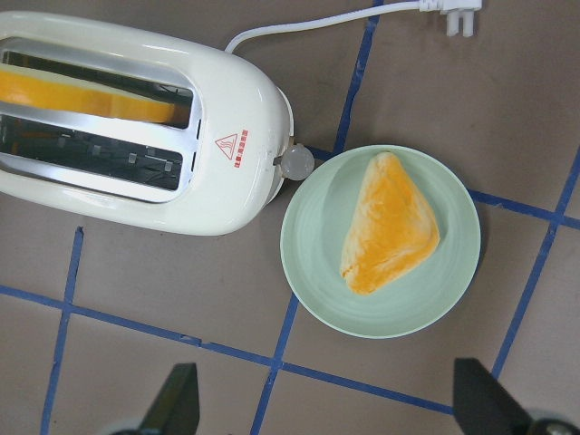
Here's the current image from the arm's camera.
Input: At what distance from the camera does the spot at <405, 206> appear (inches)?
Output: 15.5 inches
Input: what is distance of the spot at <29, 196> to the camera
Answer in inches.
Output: 11.2 inches
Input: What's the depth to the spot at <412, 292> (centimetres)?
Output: 44.6 centimetres
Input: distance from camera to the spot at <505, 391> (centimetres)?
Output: 12.1 centimetres
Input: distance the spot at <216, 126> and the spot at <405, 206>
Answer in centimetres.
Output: 20.1 centimetres
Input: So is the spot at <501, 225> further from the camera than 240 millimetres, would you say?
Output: Yes
